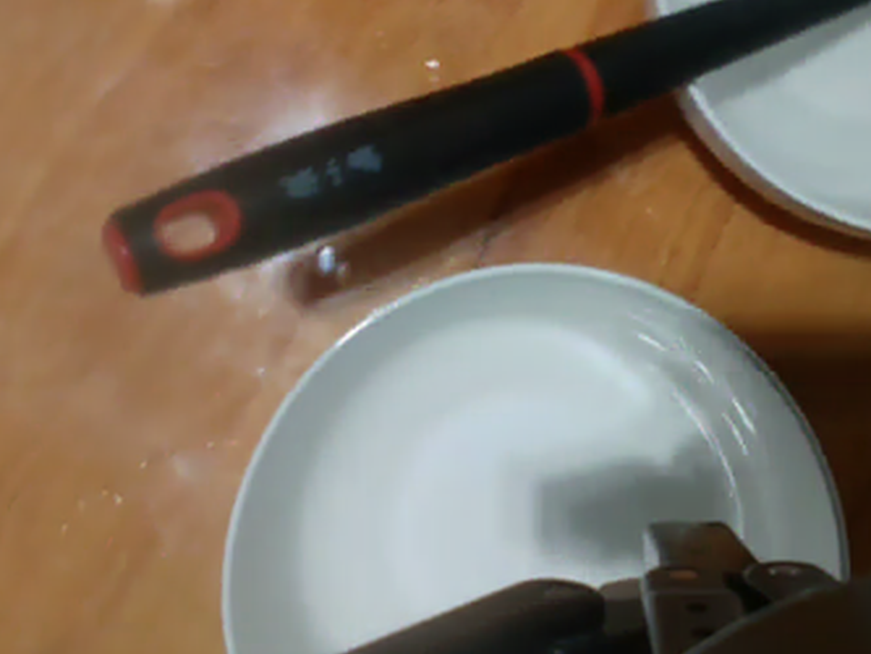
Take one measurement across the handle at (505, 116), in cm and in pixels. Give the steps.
Actual size ≈ 2.2 cm
Edge pixels: (491, 77), (520, 155)
Apparent size = √((520 − 491)² + (155 − 77)²) = 83 px
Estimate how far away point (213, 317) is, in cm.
42.3
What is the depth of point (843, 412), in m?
0.430
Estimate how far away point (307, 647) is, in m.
0.382
